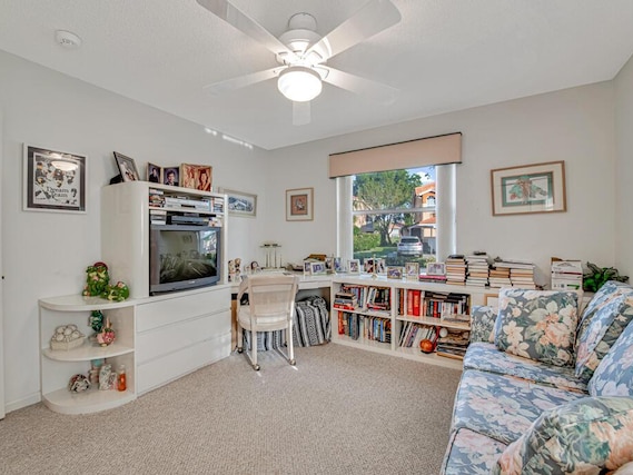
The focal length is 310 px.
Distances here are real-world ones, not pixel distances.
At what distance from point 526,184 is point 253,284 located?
263 cm

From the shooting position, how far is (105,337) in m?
2.32

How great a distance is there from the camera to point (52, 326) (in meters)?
2.29

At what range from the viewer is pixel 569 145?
8.78ft

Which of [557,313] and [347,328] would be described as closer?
[557,313]

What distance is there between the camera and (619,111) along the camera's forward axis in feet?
7.95

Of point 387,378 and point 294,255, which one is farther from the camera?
point 294,255

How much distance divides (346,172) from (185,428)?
296 centimetres

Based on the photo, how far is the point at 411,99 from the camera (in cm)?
286

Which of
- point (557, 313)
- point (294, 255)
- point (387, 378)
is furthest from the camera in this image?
point (294, 255)

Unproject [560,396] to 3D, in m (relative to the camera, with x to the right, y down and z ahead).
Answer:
(1.12, 0.73, 1.45)

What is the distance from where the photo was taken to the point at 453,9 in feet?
5.56

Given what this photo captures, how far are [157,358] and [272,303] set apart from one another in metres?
1.02

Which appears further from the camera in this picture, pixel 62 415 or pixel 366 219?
pixel 366 219

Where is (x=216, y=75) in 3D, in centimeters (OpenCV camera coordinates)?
(-77, -124, 234)

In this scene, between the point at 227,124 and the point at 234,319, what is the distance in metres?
2.16

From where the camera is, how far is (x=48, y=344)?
7.40ft

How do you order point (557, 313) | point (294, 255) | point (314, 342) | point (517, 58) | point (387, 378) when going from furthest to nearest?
point (294, 255), point (314, 342), point (387, 378), point (517, 58), point (557, 313)

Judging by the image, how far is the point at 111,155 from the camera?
2636 millimetres

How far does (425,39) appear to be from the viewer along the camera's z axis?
1953 millimetres

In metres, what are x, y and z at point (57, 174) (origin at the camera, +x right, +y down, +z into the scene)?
(-1.98, -0.48, 2.30)

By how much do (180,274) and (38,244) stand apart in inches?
39.6

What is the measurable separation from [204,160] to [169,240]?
50.2 inches
